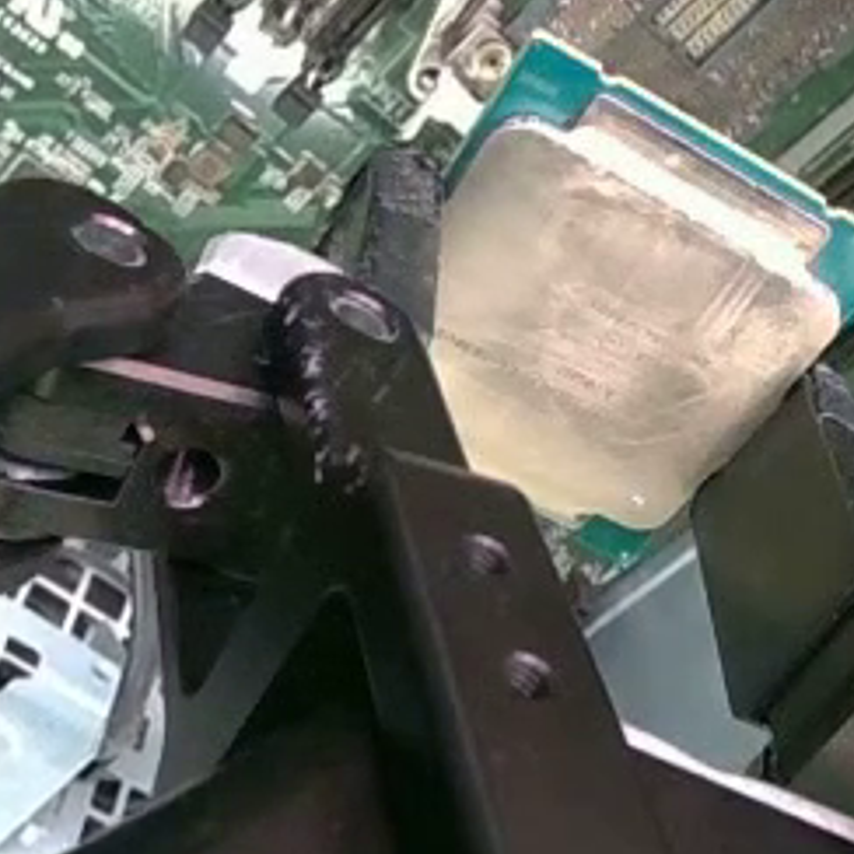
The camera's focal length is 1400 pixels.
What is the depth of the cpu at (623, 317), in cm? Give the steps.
True span ≈ 4.2 cm
Opposite edges: (441, 202), (769, 409)
Apparent span = √((769 − 441)² + (409 − 202)²) = 388 px
Depth = focal length × true span ÷ apparent span = 1400 × 4.2 ÷ 388 = 15.2 cm
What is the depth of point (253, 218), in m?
0.288
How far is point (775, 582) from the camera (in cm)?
13.8
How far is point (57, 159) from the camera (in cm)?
28.0
